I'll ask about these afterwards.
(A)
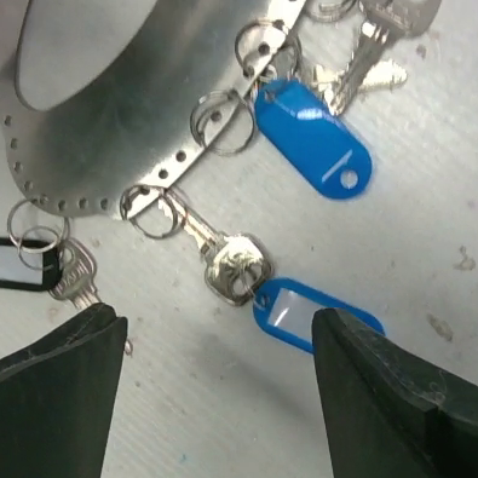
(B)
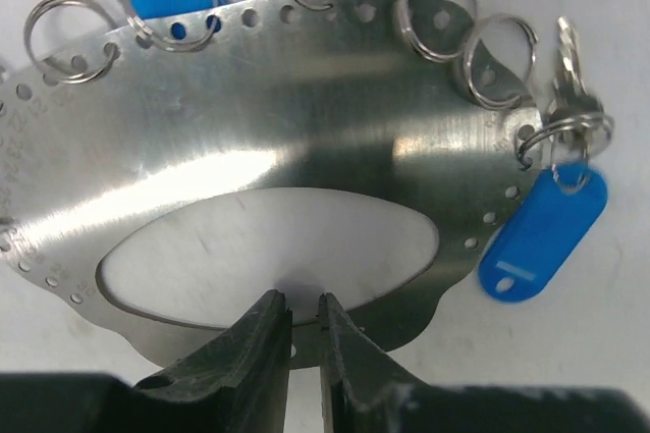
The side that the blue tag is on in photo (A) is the right.
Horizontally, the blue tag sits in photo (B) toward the right.
